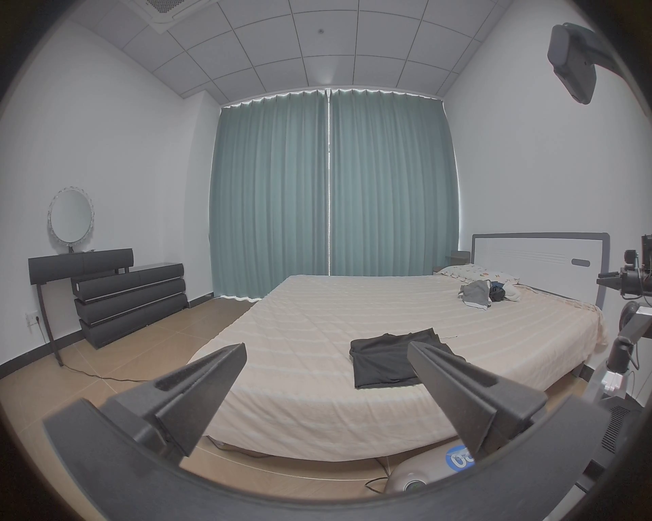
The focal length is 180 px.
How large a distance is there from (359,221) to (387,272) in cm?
70.6

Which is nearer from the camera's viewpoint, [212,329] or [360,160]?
[212,329]

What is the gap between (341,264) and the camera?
209.6cm

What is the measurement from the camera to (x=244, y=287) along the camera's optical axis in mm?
2220

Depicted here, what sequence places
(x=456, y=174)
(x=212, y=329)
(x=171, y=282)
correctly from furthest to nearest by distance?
(x=456, y=174) → (x=171, y=282) → (x=212, y=329)

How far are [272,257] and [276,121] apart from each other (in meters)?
1.845

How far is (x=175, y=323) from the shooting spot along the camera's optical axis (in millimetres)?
1318

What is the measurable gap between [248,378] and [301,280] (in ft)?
3.848

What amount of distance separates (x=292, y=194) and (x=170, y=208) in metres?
1.494

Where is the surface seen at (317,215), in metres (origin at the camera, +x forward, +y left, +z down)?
(2.047, 0.092, -0.531)

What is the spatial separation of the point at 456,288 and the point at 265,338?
1.320 meters

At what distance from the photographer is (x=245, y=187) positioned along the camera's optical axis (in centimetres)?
205.2

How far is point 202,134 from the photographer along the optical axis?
1.705 meters

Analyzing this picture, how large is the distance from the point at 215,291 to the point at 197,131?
2182 millimetres

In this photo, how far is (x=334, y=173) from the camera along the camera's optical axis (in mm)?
1975

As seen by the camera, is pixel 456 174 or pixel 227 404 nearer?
pixel 227 404

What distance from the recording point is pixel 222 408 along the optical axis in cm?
32.3

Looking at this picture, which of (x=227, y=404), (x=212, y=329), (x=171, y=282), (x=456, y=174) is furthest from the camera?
(x=456, y=174)

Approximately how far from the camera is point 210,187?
2056mm

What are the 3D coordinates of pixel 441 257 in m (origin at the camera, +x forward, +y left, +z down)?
(2.011, -1.495, -0.041)

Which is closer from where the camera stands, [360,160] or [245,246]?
[360,160]

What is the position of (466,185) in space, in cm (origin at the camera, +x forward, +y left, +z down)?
(168.3, -170.7, -92.1)

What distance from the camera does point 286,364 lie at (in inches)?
17.01
